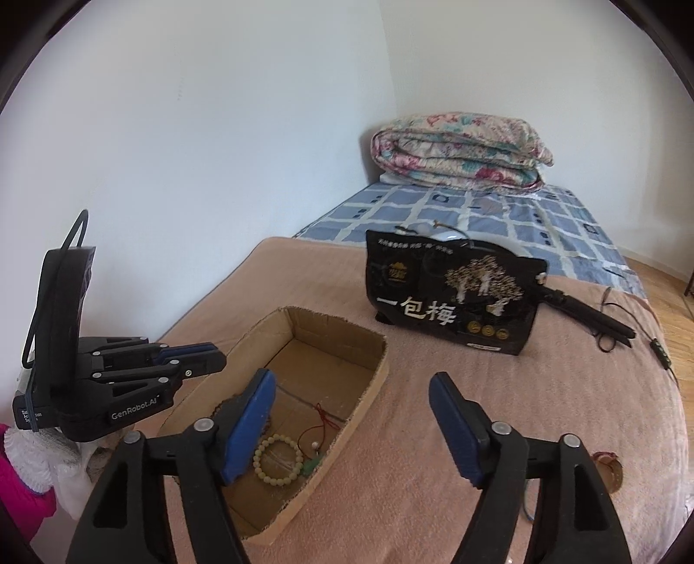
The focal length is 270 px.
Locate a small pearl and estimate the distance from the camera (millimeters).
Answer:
(315,445), 259 millimeters

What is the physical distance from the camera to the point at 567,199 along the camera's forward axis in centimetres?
85.5

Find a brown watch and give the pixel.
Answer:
[610, 469]

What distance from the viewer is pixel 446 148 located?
87.4cm

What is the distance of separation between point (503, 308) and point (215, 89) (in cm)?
68.3

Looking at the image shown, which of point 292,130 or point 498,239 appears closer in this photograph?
point 498,239

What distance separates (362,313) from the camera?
42.9 centimetres

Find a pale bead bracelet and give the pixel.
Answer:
[278,460]

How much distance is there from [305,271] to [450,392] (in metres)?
0.48

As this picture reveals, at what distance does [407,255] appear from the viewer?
0.33 meters

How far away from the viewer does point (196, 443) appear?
64 millimetres

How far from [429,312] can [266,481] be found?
28.7 centimetres

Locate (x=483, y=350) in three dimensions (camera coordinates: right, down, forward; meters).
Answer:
(0.186, 0.067, 0.333)

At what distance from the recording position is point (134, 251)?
36.8 cm

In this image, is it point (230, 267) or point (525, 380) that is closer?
point (525, 380)

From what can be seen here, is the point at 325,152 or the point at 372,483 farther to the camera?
the point at 325,152

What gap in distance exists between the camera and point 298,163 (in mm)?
708

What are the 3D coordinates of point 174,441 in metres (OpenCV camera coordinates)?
(-0.060, 0.048, 0.068)

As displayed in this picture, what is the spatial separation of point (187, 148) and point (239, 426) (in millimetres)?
557

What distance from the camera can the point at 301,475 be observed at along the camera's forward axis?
231 mm
